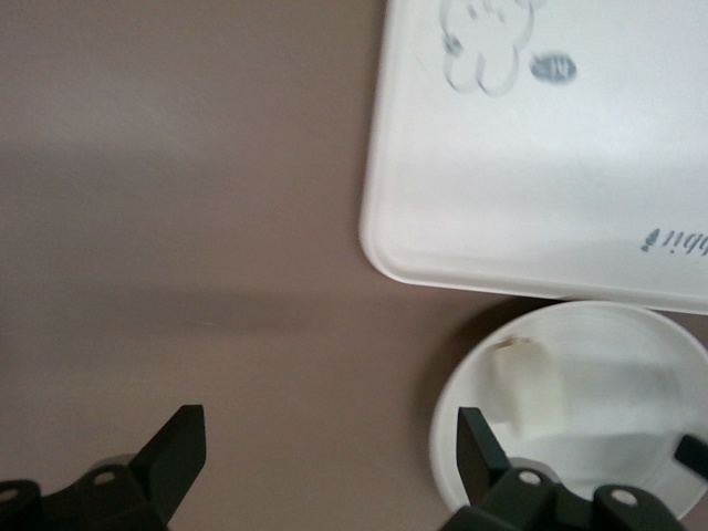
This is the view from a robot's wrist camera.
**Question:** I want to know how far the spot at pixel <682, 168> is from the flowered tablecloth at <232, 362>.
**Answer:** Flowered tablecloth not visible.

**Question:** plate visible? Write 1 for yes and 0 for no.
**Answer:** 1

